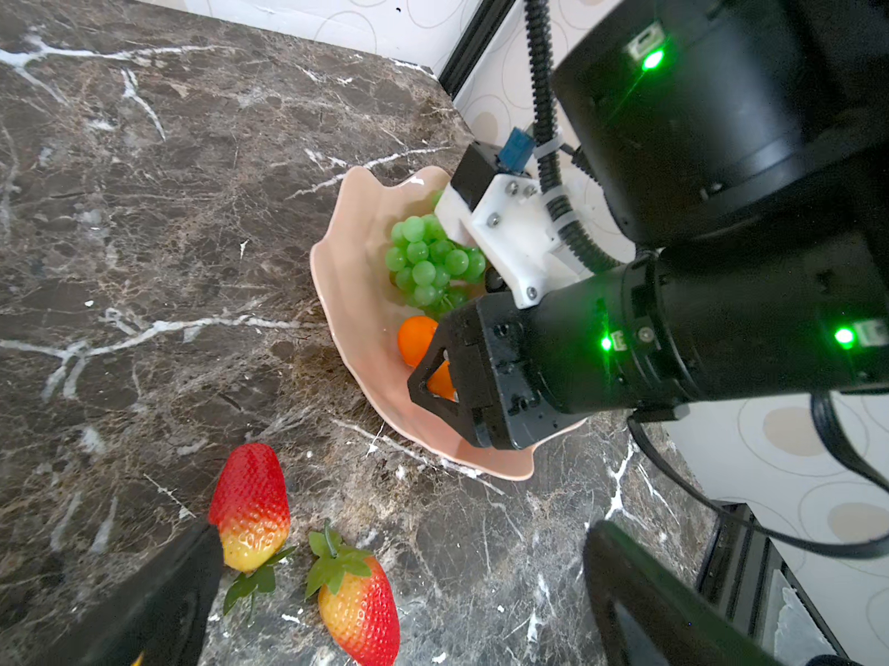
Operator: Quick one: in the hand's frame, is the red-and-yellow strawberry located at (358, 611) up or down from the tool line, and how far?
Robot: The gripper should go 12.0 centimeters down.
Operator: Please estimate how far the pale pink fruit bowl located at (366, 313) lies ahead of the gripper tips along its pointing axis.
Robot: Roughly 21.3 centimeters ahead of the tips.
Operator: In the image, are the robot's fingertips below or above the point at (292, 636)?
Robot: The robot's fingertips appear above the point at (292, 636) in the image.
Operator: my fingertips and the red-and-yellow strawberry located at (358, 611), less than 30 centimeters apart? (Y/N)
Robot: Y.
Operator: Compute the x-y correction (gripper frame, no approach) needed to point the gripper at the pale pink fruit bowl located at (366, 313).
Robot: Shift 2.5 centimeters left and 3.4 centimeters down.
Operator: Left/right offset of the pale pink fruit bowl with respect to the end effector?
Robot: That's 2.5 centimeters left.
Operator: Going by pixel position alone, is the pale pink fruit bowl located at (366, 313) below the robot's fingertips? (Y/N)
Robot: N.
